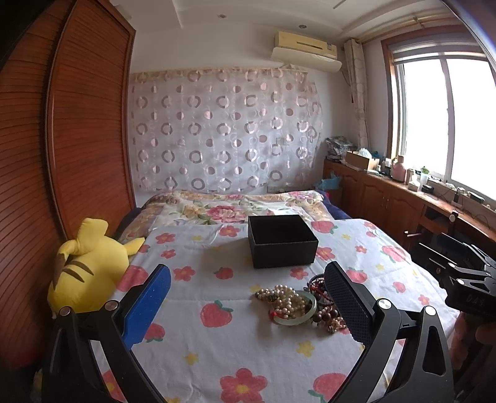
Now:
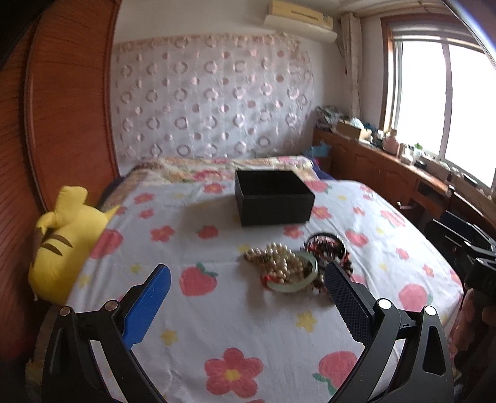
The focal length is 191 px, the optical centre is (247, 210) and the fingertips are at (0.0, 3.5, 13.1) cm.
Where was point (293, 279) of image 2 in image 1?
[296, 314]
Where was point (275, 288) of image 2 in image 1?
[281, 322]
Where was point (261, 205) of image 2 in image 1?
[271, 251]
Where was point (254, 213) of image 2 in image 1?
[264, 257]
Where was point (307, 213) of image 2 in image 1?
[312, 256]
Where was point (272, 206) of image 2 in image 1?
[280, 252]
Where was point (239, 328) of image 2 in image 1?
[249, 352]
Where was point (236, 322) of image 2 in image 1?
[247, 347]
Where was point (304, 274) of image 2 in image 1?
[305, 310]
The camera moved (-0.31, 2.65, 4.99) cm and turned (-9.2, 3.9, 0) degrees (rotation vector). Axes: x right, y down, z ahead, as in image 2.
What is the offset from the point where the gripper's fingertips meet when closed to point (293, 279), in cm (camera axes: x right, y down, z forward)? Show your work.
Match in image 1: (296, 314)
Lens distortion: too large to triangulate
Depth by eye ≈ 22.9 cm
Right of the camera ≈ 5.9 cm
Down from the camera ≈ 8.7 cm
Offset = (right, down, depth) − fingertips = (5.9, 8.7, 22.9) − (0.0, 3.5, 13.1) = (5.9, 5.2, 9.8) cm
Would closing now pinch that exact spot? no
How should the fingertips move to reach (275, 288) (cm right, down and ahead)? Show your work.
Match in image 1: (281, 322)
Lens distortion: too large to triangulate
Depth by eye ≈ 21.1 cm
Right of the camera ≈ 3.3 cm
Down from the camera ≈ 9.2 cm
Offset = (right, down, depth) − fingertips = (3.3, 9.2, 21.1) − (0.0, 3.5, 13.1) = (3.3, 5.7, 8.0) cm
Would closing now pinch that exact spot? no
